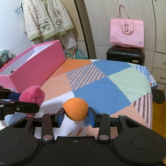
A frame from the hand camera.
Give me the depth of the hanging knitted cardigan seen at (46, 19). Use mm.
~767 millimetres.
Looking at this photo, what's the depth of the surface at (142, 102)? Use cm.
~19.1 centimetres.
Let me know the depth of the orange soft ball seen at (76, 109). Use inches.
~4.6 inches.
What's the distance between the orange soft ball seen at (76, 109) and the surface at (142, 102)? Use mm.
~167 millimetres.
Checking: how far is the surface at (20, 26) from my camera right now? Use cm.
~102.8 centimetres.
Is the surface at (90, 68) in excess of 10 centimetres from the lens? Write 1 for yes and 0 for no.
1
